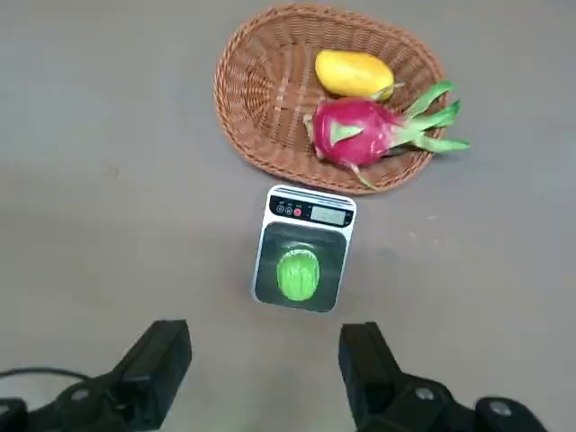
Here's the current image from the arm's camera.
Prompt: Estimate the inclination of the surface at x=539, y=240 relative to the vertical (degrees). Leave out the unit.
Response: 90

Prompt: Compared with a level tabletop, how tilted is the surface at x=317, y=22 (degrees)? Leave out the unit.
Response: 69

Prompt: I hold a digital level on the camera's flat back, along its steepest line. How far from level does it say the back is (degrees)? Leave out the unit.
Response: 8

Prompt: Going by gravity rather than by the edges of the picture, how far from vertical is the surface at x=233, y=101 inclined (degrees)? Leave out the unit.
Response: 22

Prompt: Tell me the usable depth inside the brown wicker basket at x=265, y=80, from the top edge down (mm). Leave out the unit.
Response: 58

